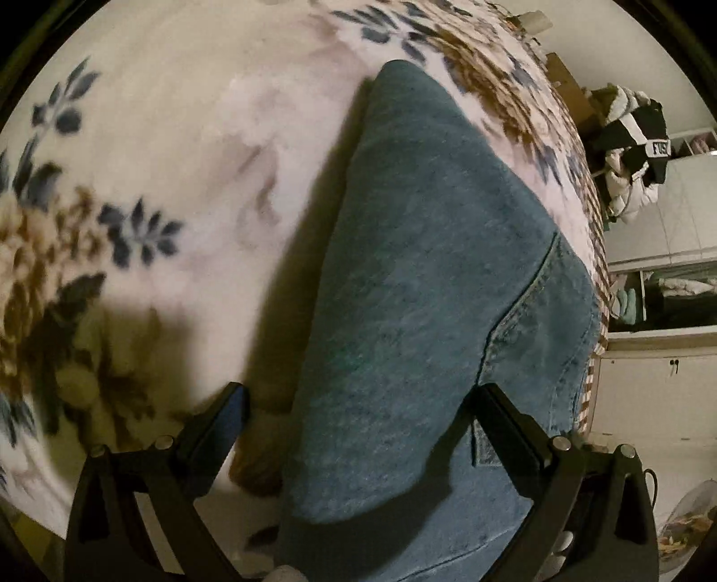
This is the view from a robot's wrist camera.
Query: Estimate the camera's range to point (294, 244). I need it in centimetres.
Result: 9.7 centimetres
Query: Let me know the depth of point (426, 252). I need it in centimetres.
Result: 8.8 centimetres
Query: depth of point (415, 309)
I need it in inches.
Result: 3.4 inches
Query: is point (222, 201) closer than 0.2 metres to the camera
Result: Yes
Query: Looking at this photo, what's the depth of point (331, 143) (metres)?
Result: 0.099 metres
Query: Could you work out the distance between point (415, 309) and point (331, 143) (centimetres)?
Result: 7.6 centimetres
